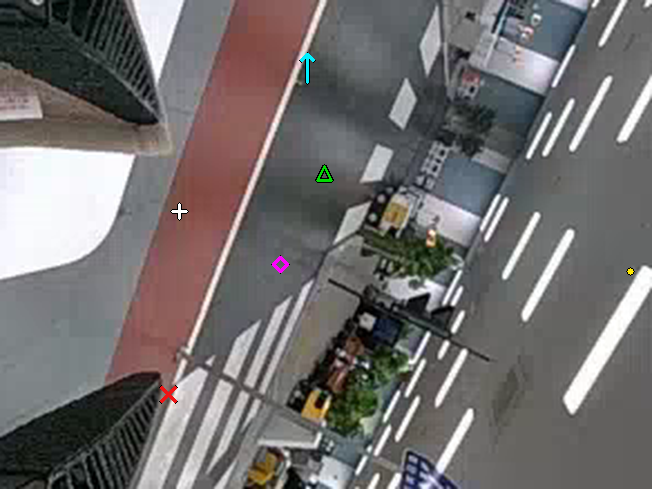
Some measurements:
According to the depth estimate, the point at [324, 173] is 15.0 feet from the camera.
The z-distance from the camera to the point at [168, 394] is 10.8 feet.
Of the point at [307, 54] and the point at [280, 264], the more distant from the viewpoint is the point at [280, 264].
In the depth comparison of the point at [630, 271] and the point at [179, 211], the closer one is the point at [179, 211].
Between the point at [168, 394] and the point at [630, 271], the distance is 11.9 feet.
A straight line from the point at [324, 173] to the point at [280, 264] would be 3.1 feet long.
